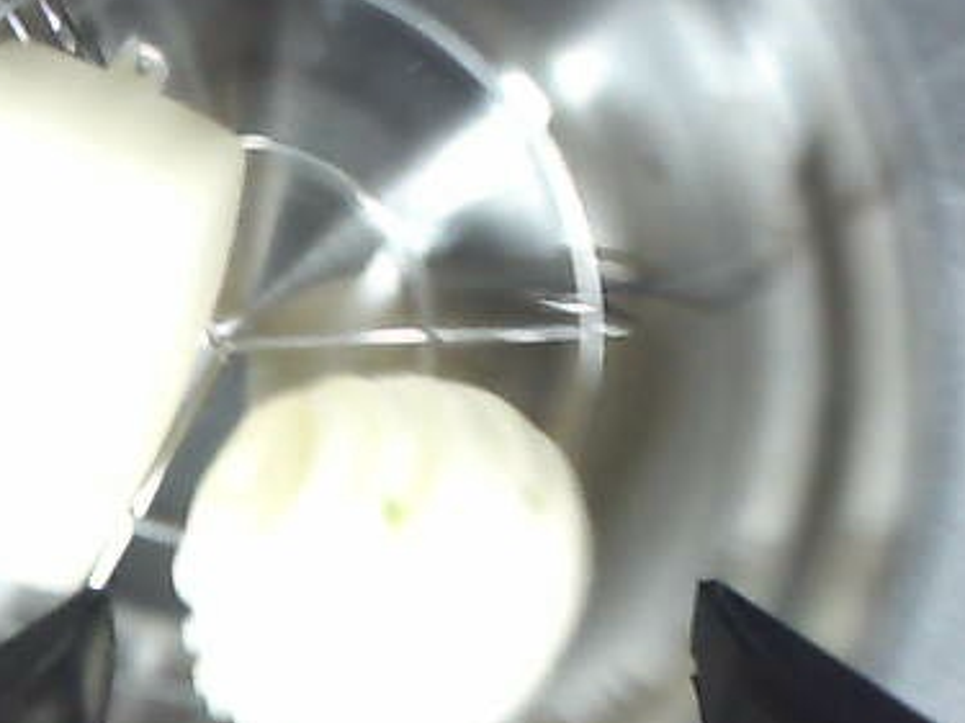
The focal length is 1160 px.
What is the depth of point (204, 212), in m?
0.141
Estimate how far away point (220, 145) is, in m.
0.147
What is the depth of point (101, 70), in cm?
14.4
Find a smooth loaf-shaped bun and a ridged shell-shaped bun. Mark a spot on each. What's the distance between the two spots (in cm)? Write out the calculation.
Smooth loaf-shaped bun: at (21, 351), depth ~ 13.2 cm
Ridged shell-shaped bun: at (387, 577), depth ~ 13.7 cm
Offset in the image plane ~ 4.9 cm
Depth offset = 13.7 - 13.2 = 0.5 cm
Total distance = sqrt(offset in the image plane**2 + depth offset**2) = sqrt(4.9**2 + 0.5**2) = 4.9 cm
